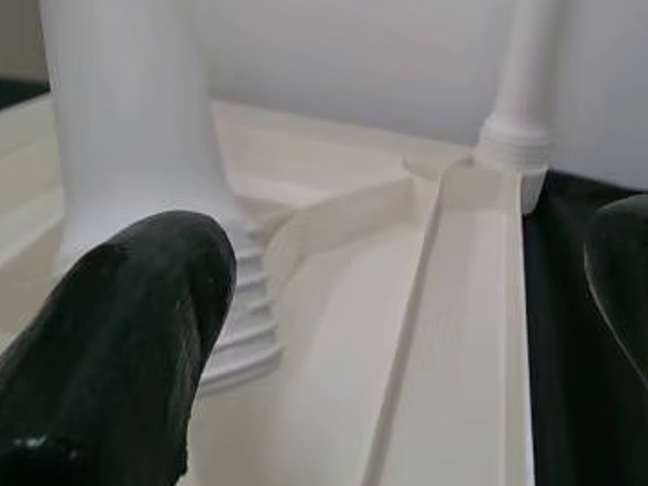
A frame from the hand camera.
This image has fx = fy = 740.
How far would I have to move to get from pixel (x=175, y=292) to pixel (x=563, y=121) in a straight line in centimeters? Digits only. 53.7
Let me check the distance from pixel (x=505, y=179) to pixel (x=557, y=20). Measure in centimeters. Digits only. 12.2
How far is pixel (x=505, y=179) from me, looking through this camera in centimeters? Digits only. 54.0
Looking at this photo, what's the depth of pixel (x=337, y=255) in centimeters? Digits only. 45.0
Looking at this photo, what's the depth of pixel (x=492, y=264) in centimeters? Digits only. 45.9
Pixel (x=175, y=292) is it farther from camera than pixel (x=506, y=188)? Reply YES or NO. NO.
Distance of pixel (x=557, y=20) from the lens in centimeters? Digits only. 51.8
